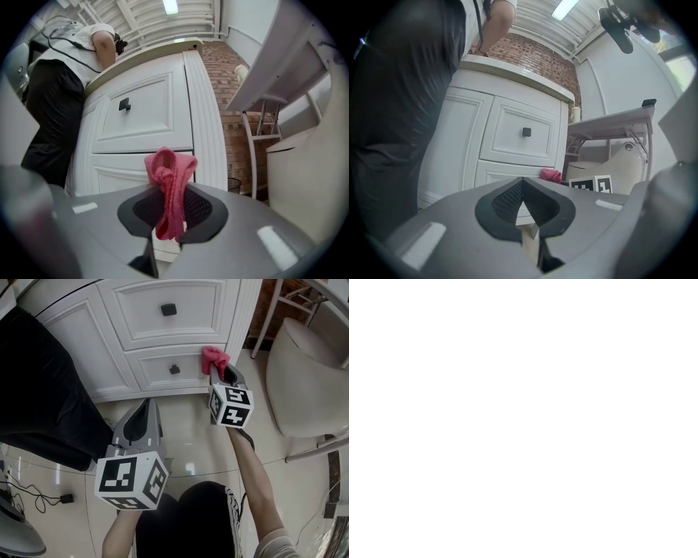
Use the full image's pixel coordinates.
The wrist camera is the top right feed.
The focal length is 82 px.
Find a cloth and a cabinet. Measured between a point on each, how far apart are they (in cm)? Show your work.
Cloth: at (551, 174), depth ≈ 26.3 cm
Cabinet: at (511, 136), depth ≈ 27.6 cm
Difference in the image plane ≈ 18.9 cm
Depth difference = 27.6 - 26.3 = 1.3 cm
Straight-line distance = √(difference in the image plane² + depth difference²) = √(18.9² + 1.3²) = 18.9 cm
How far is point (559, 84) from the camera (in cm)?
105.4
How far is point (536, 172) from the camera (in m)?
0.291
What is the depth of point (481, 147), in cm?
23.8
